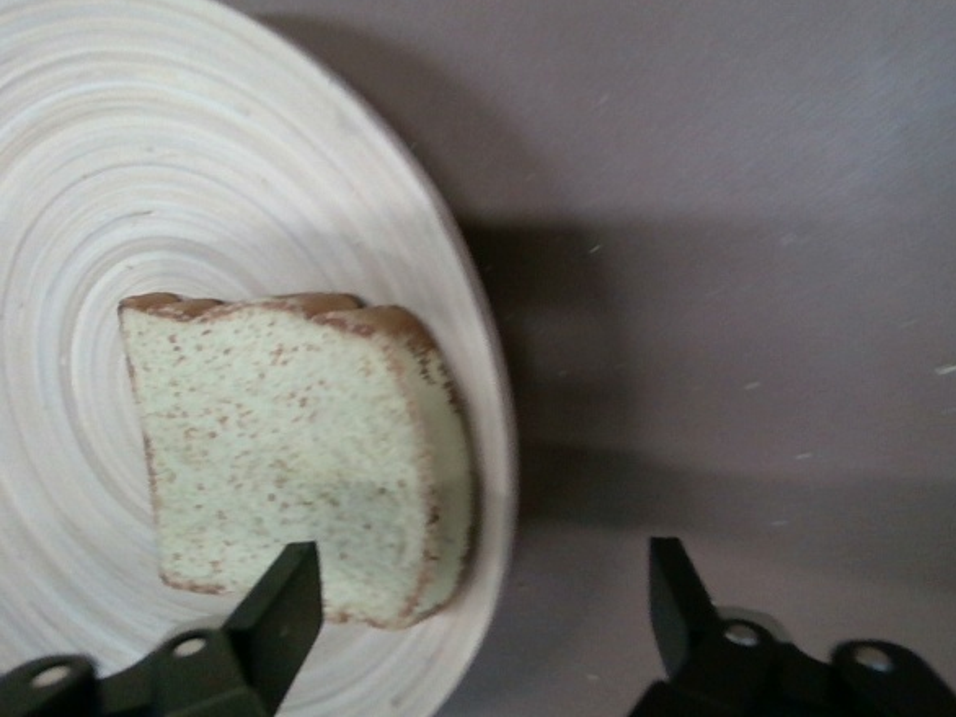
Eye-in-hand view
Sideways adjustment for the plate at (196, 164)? 10.5 centimetres to the left
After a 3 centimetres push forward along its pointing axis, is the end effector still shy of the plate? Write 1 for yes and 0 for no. 1
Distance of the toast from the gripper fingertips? 8.2 centimetres
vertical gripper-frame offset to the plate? 11.0 centimetres up
